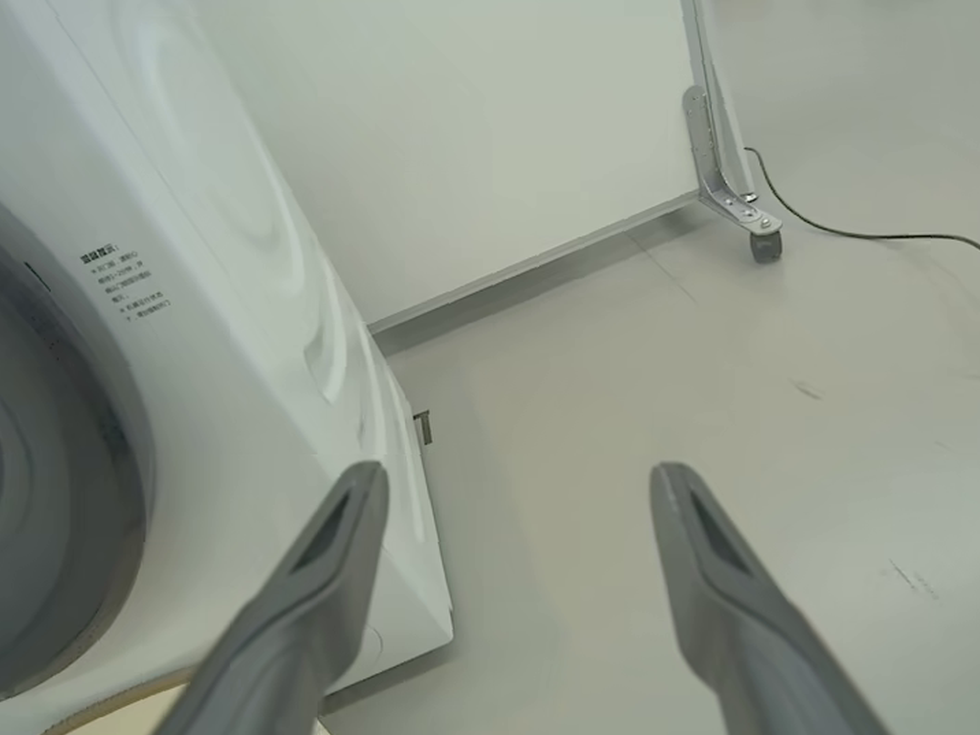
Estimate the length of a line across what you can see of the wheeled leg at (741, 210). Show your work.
True size ≈ 25.4 cm
Opposite edges: (686, 116), (771, 262)
Apparent size = √((771 - 686)² + (262 - 116)²) = 169 px
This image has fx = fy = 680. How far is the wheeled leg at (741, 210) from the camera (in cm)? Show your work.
Distance = focal length × true size / apparent size = 680 × 25.4 / 169 = 102.2 cm
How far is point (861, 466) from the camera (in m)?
0.65
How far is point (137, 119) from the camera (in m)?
0.39
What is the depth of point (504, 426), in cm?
89.0
